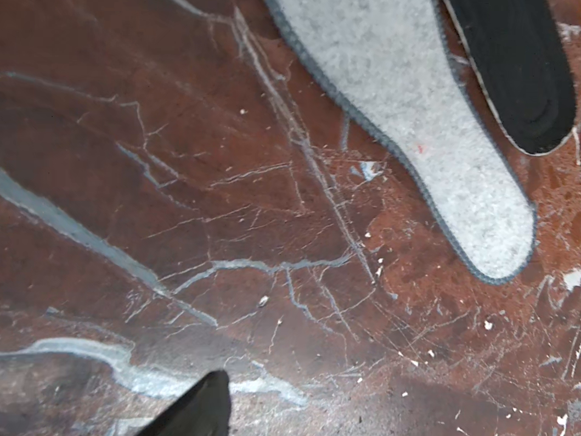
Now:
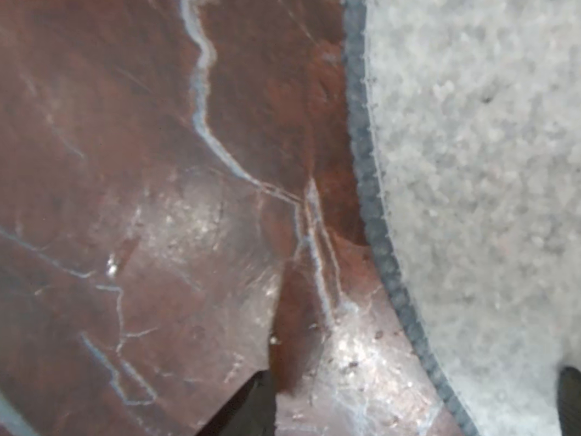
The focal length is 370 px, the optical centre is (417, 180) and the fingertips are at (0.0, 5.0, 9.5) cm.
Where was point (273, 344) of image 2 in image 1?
[243, 114]
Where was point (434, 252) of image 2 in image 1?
[312, 23]
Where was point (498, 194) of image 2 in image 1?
out of view
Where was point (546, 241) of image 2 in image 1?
[359, 3]
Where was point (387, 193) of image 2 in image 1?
out of view
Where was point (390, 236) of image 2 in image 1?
[288, 20]
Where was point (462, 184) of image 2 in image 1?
out of view
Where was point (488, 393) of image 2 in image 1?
[367, 95]
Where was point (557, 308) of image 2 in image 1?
[378, 36]
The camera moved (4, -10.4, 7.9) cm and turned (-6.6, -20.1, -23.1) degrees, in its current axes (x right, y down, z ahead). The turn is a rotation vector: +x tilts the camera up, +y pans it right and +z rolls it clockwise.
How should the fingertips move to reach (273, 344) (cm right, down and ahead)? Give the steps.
Same point in image 1: (243, 114)
Lens distortion: small
With the camera's turn undone = (243, 114) rotated by (6.6, 20.1, 23.1) degrees = (423, 41)
Shift in y = 41 − 344 = -303 px
Pixels from centre = 41 − 180 = -139 px
Depth = (focal length × move down − pixels from centre × move ahead) / shift = (370 × (-10.4) − (-139) × 7.9) / (-303) = (-3848 − (-1098.1)) / (-303) = -2749.9 / (-303) = 9.1 cm
Right of the camera ≈ -3.6 cm
Down from the camera ≈ 3.8 cm
From the fingertips = (right, down, depth) − fingertips = (-3.6, 3.8, 9.1) − (0.0, 5.0, 9.5) = (-3.6, -1.2, -0.4) cm
Would the fingertips close on that exact spot? maybe
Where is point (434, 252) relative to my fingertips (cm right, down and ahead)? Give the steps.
Same point in image 1: (312, 23)
Lens distortion: small, but non-square pixels can throw off triangulation
Depth by eye ≈ 8.3 cm
Right of the camera = (x − centre x) × depth / focal length = (434 − 417) × 8.3 / 370 = 0.4 cm
Down from the camera = (y − centre y) × depth / focal length = (252 − 180) × 8.3 / 370 = 1.6 cm
From the fingertips = (right, down, depth) − fingertips = (0.4, 1.6, 8.3) − (0.0, 5.0, 9.5) = (0.4, -3.4, -1.2) cm
Would the fingertips close on that exact spot? no
